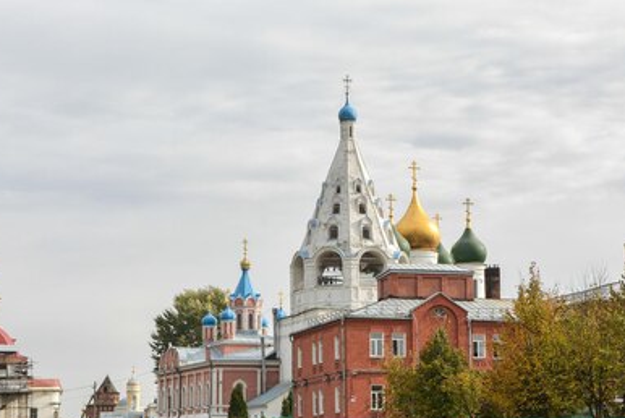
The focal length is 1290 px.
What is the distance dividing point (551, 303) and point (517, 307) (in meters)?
1.61

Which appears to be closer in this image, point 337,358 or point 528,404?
point 528,404

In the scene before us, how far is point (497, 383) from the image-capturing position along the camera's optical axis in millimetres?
46626

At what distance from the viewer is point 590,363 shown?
43.3 metres

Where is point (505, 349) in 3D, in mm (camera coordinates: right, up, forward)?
(7106, -5144, 46938)

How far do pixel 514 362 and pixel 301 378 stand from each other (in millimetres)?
28847

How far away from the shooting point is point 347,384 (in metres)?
65.5

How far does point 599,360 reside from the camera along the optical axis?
4295 cm

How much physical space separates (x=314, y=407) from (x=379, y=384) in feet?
18.5

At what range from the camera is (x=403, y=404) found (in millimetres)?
48324

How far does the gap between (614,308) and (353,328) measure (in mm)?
22838

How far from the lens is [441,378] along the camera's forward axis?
4724 cm

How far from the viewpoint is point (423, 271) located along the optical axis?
71384mm

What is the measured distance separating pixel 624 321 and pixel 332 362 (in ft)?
87.9

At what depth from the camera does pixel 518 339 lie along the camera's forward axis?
152 feet

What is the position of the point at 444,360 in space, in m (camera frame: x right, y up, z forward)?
(4.92, -5.64, 47.72)

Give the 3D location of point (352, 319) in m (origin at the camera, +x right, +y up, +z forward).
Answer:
(2.03, -5.69, 66.00)

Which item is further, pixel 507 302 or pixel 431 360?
pixel 507 302

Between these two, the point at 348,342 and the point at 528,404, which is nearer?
the point at 528,404

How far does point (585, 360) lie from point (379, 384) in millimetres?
23967

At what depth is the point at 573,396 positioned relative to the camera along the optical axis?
1724 inches
